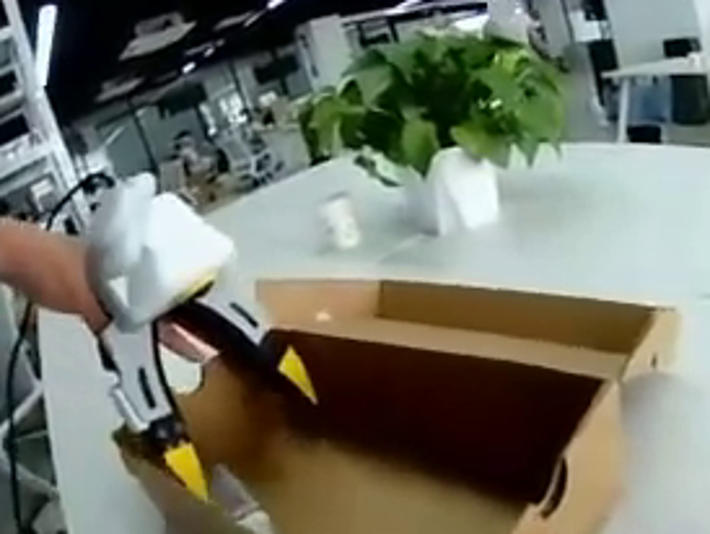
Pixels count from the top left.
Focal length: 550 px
**Question:** please estimate depth for the spot at (529, 149)
I need it in cm.
**Answer:** 76.4 cm

**Question:** Report the point-to-point distance between the spot at (483, 169) and the spot at (330, 514). I need it in cm.
**Answer:** 58.6 cm

**Question:** Which is farther from the spot the photo was taken from, the spot at (454, 211) or the spot at (379, 369)?
**Answer:** The spot at (454, 211)

**Question:** Which of the spot at (270, 299) and the spot at (180, 110) is at the front, depth-wise?
**Answer:** The spot at (270, 299)

**Question:** Of the two, the spot at (330, 514) and the spot at (483, 169), which is closest to the camera?
**Answer:** The spot at (330, 514)

